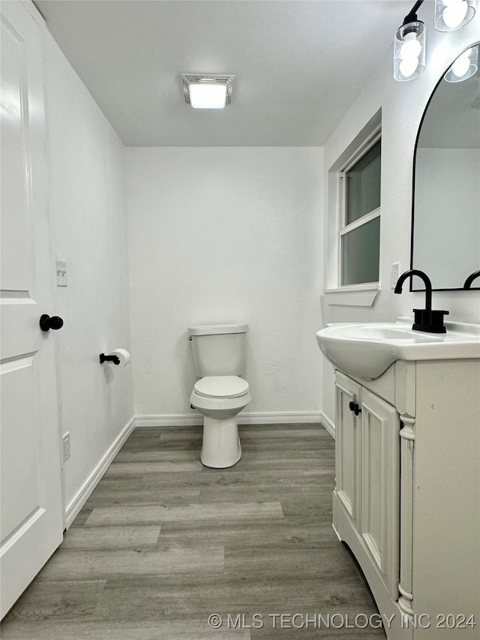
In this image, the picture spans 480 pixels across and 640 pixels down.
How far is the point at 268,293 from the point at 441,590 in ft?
6.23

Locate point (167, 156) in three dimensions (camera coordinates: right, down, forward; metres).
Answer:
(-0.53, -1.20, 2.37)

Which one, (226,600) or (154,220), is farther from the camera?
(154,220)

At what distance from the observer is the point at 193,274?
2449mm

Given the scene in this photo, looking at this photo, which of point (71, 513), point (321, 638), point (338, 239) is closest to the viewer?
point (321, 638)

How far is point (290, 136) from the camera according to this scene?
2.22 metres

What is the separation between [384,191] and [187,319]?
1.55 m

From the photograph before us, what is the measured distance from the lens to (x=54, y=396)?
49.8 inches

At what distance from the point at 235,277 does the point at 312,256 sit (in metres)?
0.61

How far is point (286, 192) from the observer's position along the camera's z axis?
243 cm

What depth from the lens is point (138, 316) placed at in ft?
8.05

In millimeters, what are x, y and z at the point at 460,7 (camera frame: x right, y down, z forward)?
(635, -902, 933)

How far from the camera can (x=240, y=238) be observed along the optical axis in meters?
2.44

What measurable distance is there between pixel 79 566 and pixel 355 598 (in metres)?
0.98

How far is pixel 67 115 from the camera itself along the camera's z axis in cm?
148

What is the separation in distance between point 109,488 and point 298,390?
1.45 m

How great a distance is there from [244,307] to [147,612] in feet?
5.90

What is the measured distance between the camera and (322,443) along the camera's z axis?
7.11ft

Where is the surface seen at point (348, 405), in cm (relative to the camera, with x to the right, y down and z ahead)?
(40, 32, 119)

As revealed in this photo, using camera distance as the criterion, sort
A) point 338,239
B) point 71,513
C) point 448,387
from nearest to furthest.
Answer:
point 448,387
point 71,513
point 338,239

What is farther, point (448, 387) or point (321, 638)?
point (321, 638)

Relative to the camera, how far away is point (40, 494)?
1.16 meters

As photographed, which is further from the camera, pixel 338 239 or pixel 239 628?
pixel 338 239
